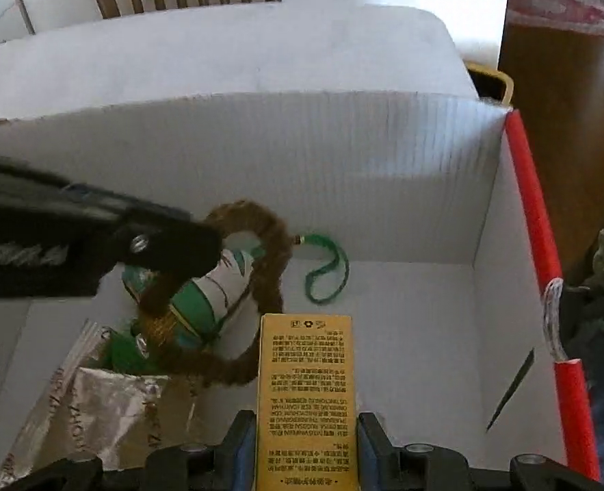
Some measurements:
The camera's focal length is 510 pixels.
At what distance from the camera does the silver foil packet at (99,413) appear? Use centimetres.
19.8 centimetres.
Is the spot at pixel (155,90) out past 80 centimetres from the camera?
No.
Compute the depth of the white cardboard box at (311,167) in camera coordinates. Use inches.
9.6 inches.
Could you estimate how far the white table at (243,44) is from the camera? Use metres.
0.477 metres.
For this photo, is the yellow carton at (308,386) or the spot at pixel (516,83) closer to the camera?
The yellow carton at (308,386).
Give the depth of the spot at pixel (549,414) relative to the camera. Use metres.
0.134 metres.
